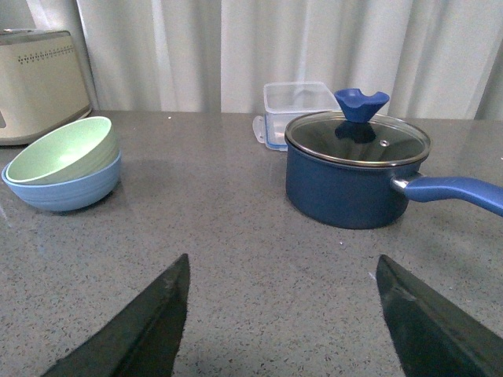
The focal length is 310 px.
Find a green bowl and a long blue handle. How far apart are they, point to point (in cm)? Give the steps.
Green bowl: pixel (56, 149), depth: about 43.8 cm
Long blue handle: pixel (425, 188), depth: about 29.2 cm
Offset in the image plane: about 44.2 cm
Depth offset = 43.8 - 29.2 = 14.6 cm
Straight-line distance = sqrt(offset in the image plane^2 + depth offset^2) = sqrt(44.2^2 + 14.6^2) = 46.5 cm
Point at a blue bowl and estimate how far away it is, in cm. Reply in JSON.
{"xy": [75, 194], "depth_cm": 36.3}
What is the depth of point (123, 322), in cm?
6.9
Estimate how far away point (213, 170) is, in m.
0.49
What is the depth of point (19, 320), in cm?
26.2
